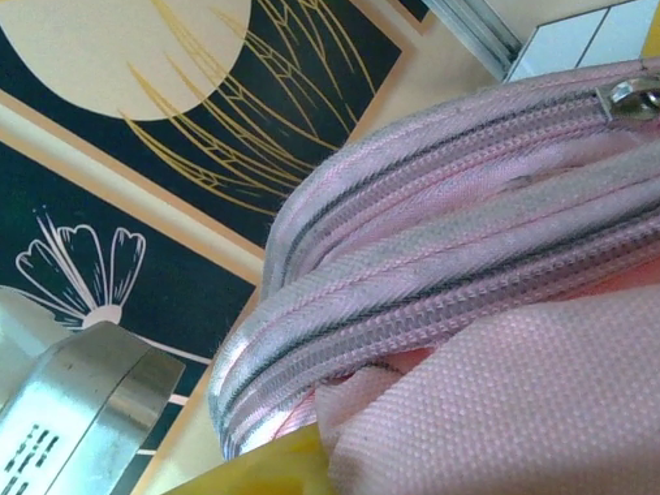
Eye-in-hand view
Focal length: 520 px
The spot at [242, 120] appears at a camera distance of 58.9 centimeters.
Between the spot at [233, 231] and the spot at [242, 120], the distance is 12.7 centimeters.
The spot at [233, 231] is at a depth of 60.5 centimeters.
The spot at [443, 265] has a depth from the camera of 8.4 centimeters.
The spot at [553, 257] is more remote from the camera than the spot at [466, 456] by 2.5 centimeters.
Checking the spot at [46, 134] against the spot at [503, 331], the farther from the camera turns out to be the spot at [46, 134].
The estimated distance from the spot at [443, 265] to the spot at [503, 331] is 2.2 centimeters.
